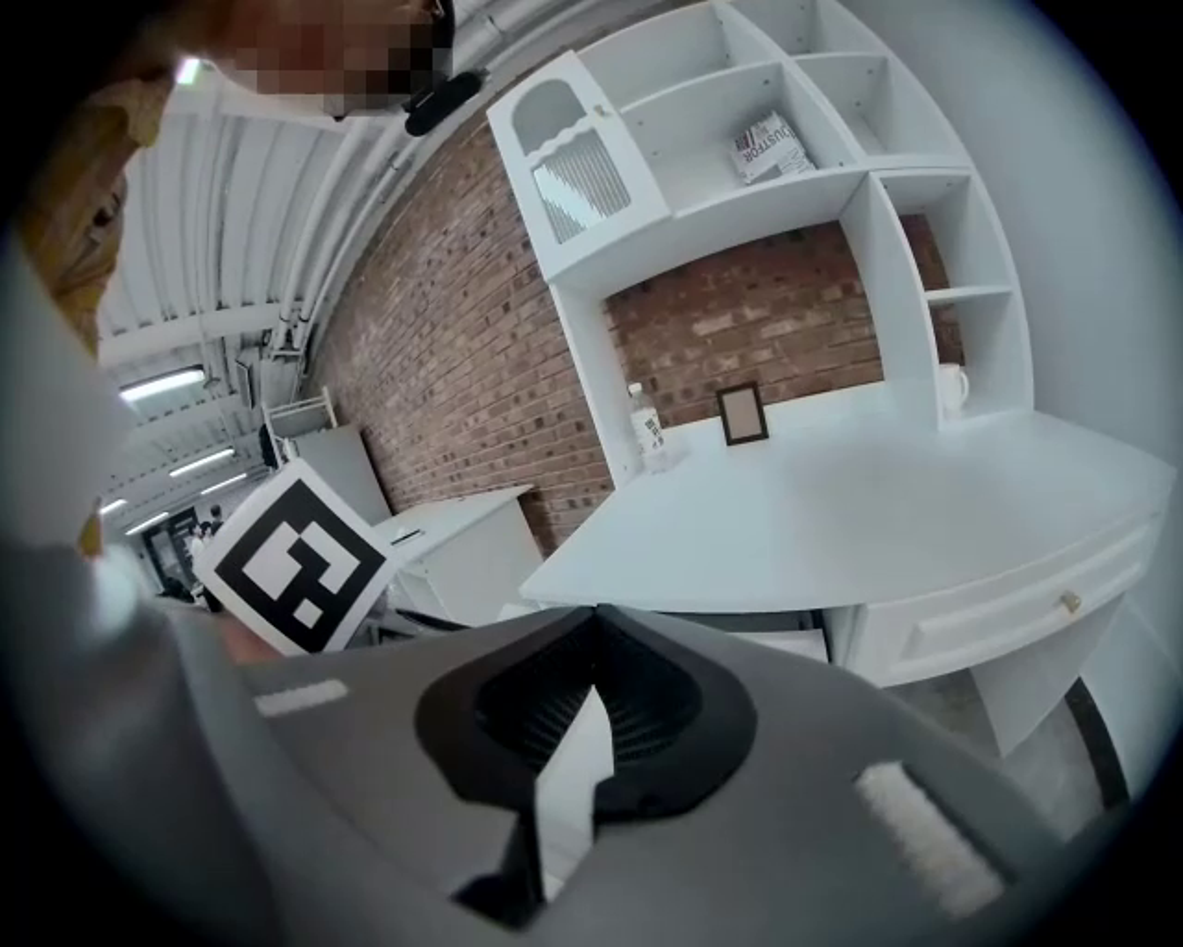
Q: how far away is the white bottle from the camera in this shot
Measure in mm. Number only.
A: 635
